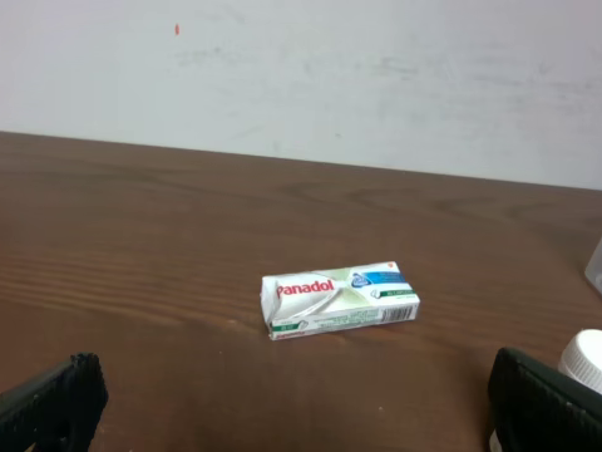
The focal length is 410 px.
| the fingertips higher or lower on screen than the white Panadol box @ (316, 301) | Lower |
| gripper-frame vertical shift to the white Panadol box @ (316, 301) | Down 11.9 centimetres |
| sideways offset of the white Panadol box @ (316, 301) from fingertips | Right 2.2 centimetres |
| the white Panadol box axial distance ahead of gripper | 18.8 centimetres |
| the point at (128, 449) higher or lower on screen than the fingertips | Lower |
